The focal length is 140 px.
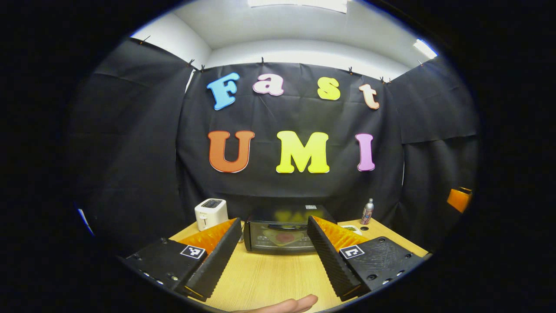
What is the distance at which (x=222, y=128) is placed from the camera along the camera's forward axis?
0.840 meters

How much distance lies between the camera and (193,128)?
0.795 m

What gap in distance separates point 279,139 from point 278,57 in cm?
90.3

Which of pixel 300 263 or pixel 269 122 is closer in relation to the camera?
pixel 300 263

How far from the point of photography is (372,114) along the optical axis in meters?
0.803

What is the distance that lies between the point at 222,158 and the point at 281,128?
425 millimetres

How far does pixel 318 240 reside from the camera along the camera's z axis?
0.101 metres

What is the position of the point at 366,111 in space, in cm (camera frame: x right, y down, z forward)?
(66.2, -40.4, 81.0)

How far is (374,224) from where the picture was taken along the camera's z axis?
0.577 m

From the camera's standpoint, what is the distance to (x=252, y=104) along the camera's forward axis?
856 millimetres

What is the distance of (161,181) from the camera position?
0.623 m

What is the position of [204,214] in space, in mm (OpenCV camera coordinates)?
(-319, 277, 510)

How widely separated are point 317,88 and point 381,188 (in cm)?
95.6

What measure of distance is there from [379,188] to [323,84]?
3.170ft

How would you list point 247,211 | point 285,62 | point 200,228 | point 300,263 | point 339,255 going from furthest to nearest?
1. point 285,62
2. point 247,211
3. point 200,228
4. point 300,263
5. point 339,255

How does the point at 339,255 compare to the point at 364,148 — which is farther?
the point at 364,148

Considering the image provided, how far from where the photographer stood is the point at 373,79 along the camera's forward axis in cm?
81.5

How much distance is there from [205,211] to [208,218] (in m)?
0.041

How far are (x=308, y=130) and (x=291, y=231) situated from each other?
67.5 cm

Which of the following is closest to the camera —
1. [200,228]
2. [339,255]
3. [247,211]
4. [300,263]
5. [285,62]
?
[339,255]

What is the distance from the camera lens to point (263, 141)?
0.837m

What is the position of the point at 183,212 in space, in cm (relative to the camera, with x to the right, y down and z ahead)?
(-65.6, 42.6, 75.5)
